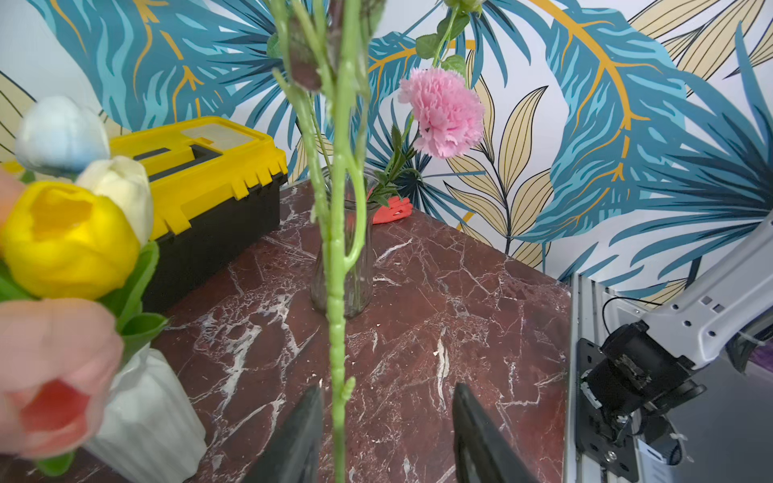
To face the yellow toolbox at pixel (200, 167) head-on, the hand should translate 252mm left and 5mm up.
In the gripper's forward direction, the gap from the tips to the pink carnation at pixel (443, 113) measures 145mm.
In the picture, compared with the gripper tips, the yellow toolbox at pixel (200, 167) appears higher.
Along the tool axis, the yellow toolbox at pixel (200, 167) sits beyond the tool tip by 308mm.
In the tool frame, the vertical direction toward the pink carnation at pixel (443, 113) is up.
